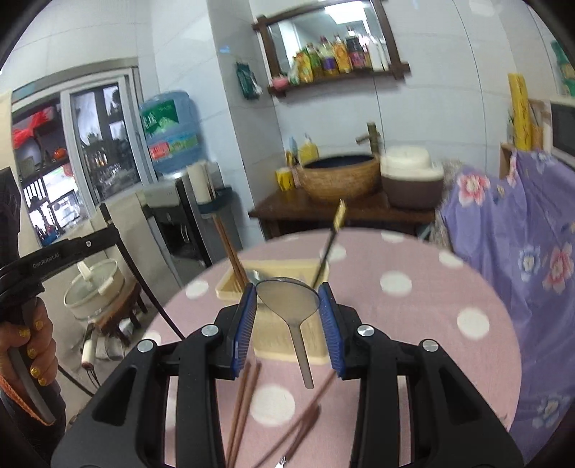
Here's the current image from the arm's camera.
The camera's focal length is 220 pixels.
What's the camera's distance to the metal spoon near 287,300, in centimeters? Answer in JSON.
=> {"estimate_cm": 12.1}
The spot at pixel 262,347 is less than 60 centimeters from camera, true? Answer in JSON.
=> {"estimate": true}
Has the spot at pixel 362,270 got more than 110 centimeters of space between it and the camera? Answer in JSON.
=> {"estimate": false}
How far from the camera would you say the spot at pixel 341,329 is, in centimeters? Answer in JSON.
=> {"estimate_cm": 8.1}
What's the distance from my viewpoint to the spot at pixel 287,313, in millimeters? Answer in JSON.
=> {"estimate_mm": 121}
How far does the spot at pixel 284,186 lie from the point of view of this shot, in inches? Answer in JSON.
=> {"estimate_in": 47.6}
